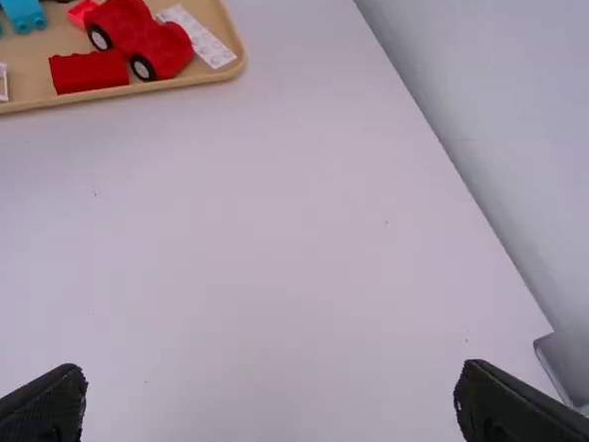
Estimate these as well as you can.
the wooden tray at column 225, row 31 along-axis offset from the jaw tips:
0.413 metres
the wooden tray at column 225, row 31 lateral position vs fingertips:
Left 0.053 metres
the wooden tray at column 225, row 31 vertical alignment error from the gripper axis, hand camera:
Up 0.094 metres
